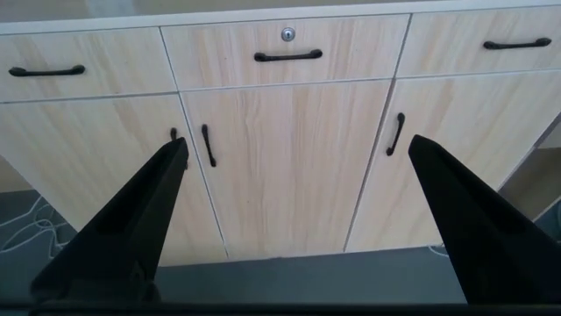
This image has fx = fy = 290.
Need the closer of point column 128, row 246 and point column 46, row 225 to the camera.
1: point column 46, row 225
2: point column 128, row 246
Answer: 2: point column 128, row 246
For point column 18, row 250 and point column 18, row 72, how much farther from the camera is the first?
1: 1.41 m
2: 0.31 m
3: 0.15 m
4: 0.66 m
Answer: 4: 0.66 m
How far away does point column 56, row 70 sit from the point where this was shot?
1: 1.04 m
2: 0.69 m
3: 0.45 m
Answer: 3: 0.45 m
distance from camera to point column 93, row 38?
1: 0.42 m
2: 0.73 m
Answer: 1: 0.42 m
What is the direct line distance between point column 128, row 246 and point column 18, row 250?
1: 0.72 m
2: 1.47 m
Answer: 2: 1.47 m
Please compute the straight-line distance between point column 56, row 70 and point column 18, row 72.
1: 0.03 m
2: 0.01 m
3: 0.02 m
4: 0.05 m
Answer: 4: 0.05 m
